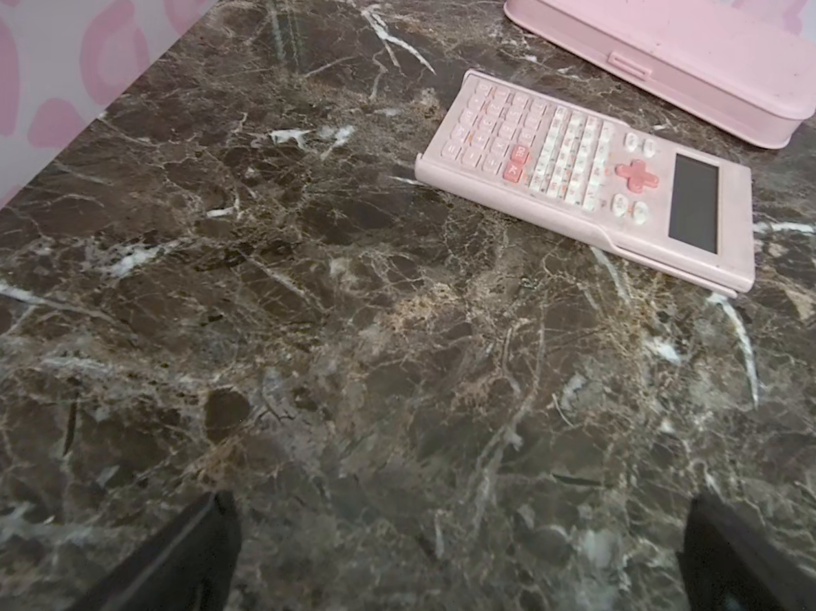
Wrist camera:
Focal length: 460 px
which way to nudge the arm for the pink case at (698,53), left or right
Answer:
Confirmed: right.
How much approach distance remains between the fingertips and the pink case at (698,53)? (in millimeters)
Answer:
The pink case at (698,53) is 236mm ahead.
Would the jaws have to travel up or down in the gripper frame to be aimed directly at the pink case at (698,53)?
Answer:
You'd move up.
